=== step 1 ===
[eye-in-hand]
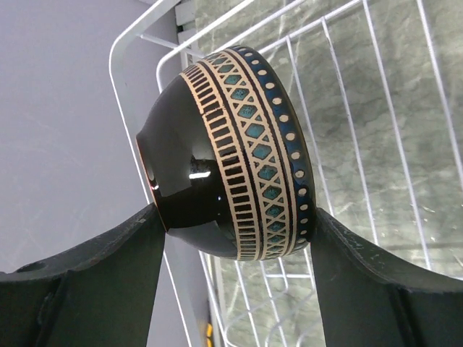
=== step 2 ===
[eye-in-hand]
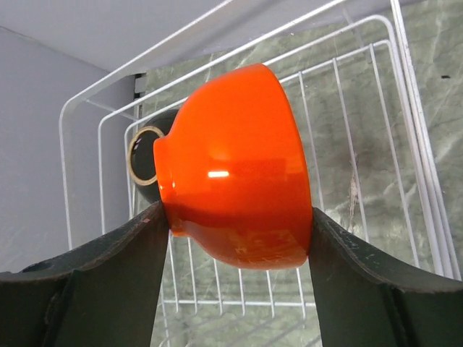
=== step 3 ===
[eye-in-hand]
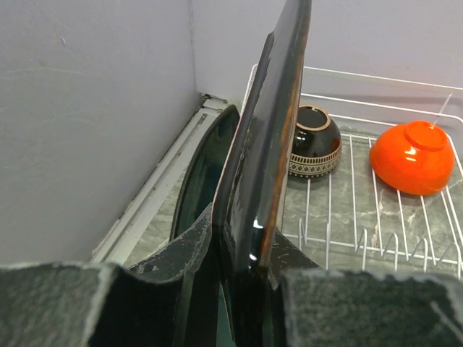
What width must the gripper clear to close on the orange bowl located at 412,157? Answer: 10.1 centimetres.
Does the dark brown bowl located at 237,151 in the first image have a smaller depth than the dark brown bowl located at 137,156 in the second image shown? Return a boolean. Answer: True
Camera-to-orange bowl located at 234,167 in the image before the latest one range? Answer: 12.0 centimetres.
